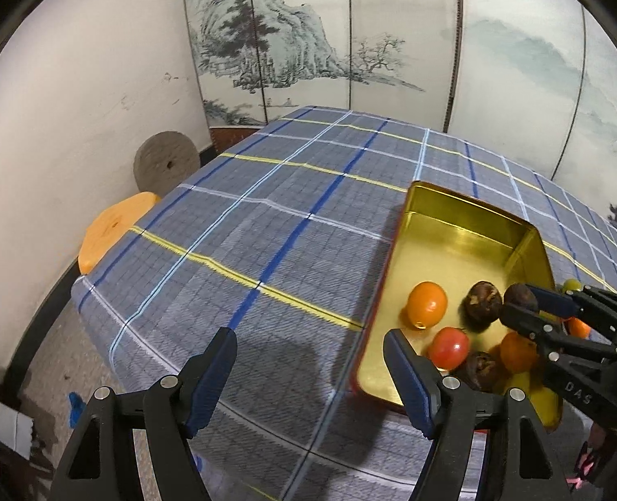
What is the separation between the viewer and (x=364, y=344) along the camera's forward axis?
0.139m

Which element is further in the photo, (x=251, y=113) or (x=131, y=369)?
(x=251, y=113)

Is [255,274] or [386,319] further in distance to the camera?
[255,274]

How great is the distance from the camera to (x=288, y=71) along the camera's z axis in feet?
3.379

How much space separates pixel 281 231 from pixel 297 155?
0.641 ft

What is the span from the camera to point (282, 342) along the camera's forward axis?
0.192 metres

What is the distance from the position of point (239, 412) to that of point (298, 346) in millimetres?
71

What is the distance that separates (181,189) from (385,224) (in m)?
0.314

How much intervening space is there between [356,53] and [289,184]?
939 mm

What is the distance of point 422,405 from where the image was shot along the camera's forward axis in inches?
2.53

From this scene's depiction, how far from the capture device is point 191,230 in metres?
0.291

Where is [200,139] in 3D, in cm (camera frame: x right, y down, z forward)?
(-75.8, -79.2, 153.1)

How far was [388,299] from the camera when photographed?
21.3 cm

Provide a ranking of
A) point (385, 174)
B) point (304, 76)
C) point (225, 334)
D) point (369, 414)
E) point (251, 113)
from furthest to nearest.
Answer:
point (251, 113)
point (304, 76)
point (385, 174)
point (369, 414)
point (225, 334)

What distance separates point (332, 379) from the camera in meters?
0.168

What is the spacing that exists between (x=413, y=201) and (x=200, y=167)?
1578 mm

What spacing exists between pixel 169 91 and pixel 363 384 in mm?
1742

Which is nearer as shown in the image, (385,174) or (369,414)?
(369,414)

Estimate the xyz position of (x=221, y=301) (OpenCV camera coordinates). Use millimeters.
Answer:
(-81, 47, 220)

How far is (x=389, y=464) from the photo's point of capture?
0.389 feet

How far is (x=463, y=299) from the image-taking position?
0.207 m

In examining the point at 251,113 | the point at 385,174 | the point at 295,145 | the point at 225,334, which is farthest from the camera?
the point at 251,113

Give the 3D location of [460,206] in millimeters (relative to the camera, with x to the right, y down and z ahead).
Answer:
(177, -54, 252)
